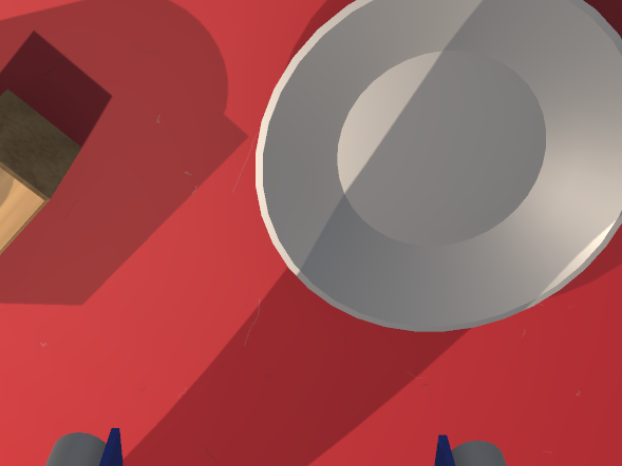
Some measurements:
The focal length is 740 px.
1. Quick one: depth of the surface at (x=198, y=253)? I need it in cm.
35.0
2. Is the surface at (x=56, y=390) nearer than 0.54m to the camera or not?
Yep
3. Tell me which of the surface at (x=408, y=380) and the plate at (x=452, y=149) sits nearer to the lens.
plate at (x=452, y=149)
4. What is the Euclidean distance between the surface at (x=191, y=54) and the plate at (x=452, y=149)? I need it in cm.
11.9
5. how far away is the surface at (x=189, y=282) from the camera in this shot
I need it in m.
0.357
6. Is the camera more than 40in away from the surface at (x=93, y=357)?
Nope
